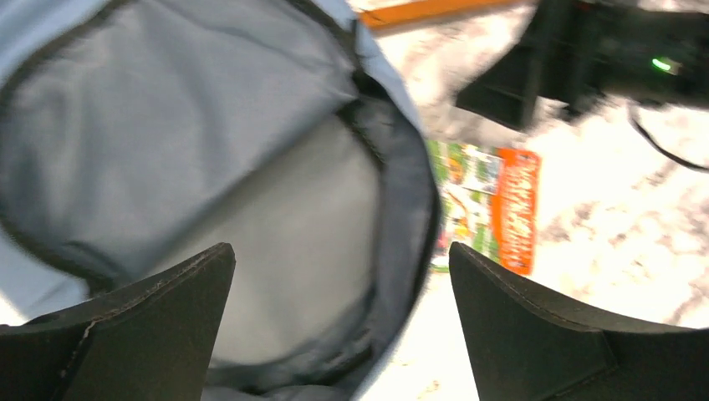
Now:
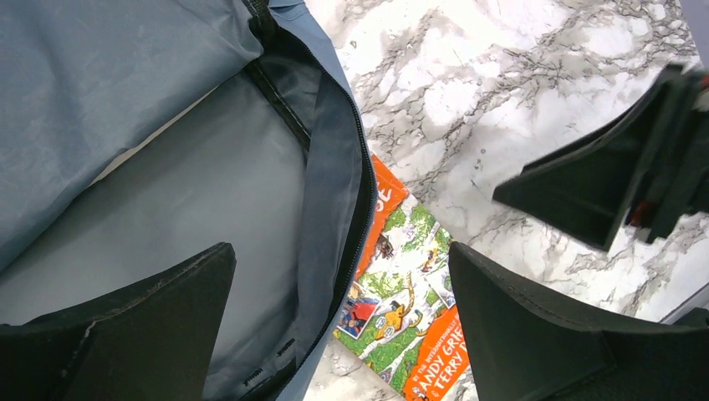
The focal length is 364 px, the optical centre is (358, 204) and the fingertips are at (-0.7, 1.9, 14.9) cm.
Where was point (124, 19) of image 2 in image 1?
[256, 72]
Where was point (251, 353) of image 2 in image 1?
[335, 338]
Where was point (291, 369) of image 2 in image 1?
[368, 353]
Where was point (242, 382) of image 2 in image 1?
[325, 361]
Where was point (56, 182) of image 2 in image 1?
[201, 196]
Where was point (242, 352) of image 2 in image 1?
[328, 337]
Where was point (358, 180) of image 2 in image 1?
[427, 202]
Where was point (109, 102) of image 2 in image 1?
[241, 135]
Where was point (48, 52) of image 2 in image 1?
[203, 99]
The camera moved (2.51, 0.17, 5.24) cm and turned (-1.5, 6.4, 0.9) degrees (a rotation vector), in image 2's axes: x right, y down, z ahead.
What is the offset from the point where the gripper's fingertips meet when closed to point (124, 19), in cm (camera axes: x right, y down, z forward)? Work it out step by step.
Match in image 1: (256, 72)
Lens distortion: small
Without the rotation = (256, 72) rotated by (1.5, -6.4, -0.9) degrees = (207, 58)
Disparity in x = 207 - 124 = 83 px
Pixels from centre = 207 - 358 = -151 px
Depth = (focal length × move right - pixels from centre × move ahead) / disparity = (364 × 2.51 - (-151) × 5.24) / 83 = (913.64 - (-791.24)) / 83 = 1704.88 / 83 = 20.5 cm
Right of the camera ≈ -13.4 cm
Down from the camera ≈ -10.6 cm
Offset = (right, down, depth) - fingertips = (-13.4, -10.6, 20.5) - (-0.7, 1.9, 14.9) = (-12.7, -12.5, 5.6) cm
If I closed now, would that point be between the fingertips? no
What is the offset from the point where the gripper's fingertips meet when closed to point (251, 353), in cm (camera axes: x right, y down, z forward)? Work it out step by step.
Match in image 1: (335, 338)
Lens distortion: small
Without the rotation = (335, 338) rotated by (1.5, -6.4, -0.9) degrees = (296, 330)
Disparity in x = 296 - 251 = 45 px
Pixels from centre = 296 - 358 = -62 px
Depth = (focal length × move right - pixels from centre × move ahead) / disparity = (364 × 2.51 - (-62) × 5.24) / 45 = (913.64 - (-324.88)) / 45 = 1238.52 / 45 = 27.5 cm
Right of the camera = (x - centre x) × depth / focal length = (251 - 358) × 27.5 / 364 = -8.1 cm
Down from the camera = (y - centre y) × depth / focal length = (353 - 204) × 27.5 / 364 = 11.3 cm
Offset = (right, down, depth) - fingertips = (-8.1, 11.3, 27.5) - (-0.7, 1.9, 14.9) = (-7.4, 9.4, 12.6) cm
If I closed now, would that point be between the fingertips? no
